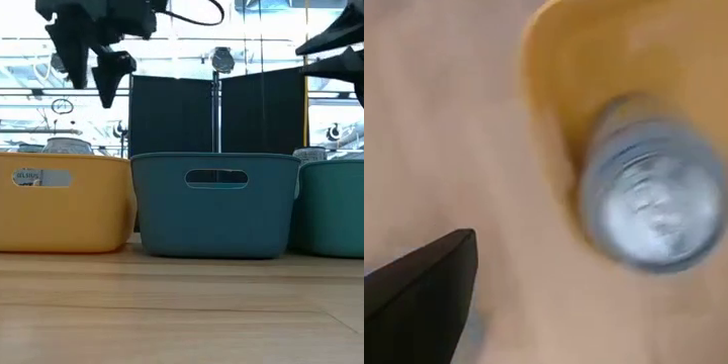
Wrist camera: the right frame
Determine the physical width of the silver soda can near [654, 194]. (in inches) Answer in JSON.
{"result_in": 2.4}
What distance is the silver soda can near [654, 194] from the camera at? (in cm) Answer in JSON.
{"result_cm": 17.1}
